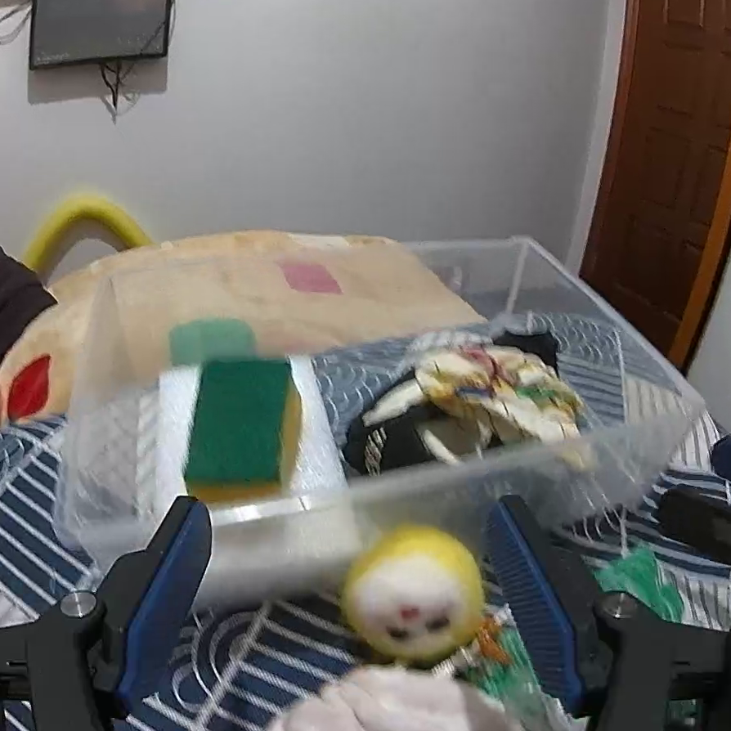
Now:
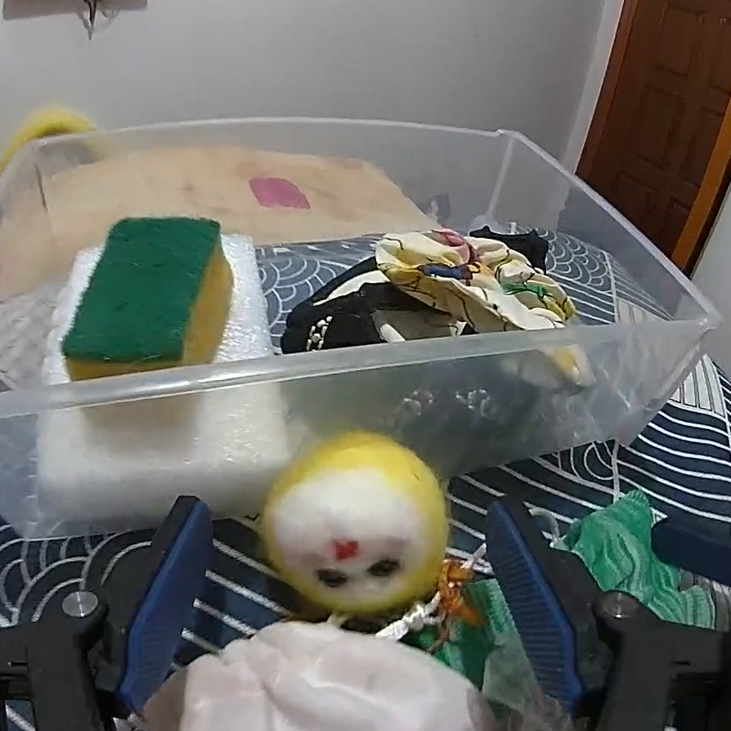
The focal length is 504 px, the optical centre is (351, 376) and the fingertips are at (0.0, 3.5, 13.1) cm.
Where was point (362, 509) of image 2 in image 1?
[418, 582]
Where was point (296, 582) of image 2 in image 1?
[371, 640]
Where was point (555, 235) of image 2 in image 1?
[569, 319]
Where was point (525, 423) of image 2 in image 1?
[544, 502]
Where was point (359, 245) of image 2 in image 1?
[396, 349]
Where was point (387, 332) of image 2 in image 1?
[429, 441]
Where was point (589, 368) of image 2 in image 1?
[595, 458]
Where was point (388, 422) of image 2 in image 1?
[433, 513]
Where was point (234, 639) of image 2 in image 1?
[324, 684]
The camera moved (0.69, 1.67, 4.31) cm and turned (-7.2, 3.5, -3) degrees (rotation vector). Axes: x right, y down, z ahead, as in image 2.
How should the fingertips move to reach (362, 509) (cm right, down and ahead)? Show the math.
In image 1: (418, 582)
Lens distortion: too large to triangulate
Depth ≈ 10.8 cm
Right of the camera = (x - centre x) × depth / focal length = (362 - 351) × 10.8 / 504 = 0.2 cm
Down from the camera = (y - centre y) × depth / focal length = (509 - 376) × 10.8 / 504 = 2.9 cm
From the fingertips = (right, down, depth) - fingertips = (0.2, 2.9, 10.8) - (0.0, 3.5, 13.1) = (0.2, -0.6, -2.3) cm
Would closing now pinch that exact spot? maybe
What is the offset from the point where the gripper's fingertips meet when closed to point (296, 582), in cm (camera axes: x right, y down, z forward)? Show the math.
In image 1: (371, 640)
Lens distortion: too large to triangulate
Depth ≈ 12.0 cm
Right of the camera ≈ -1.4 cm
Down from the camera ≈ 5.2 cm
From the fingertips = (right, down, depth) - fingertips = (-1.4, 5.2, 12.0) - (0.0, 3.5, 13.1) = (-1.4, 1.7, -1.1) cm
Would closing now pinch that exact spot? maybe
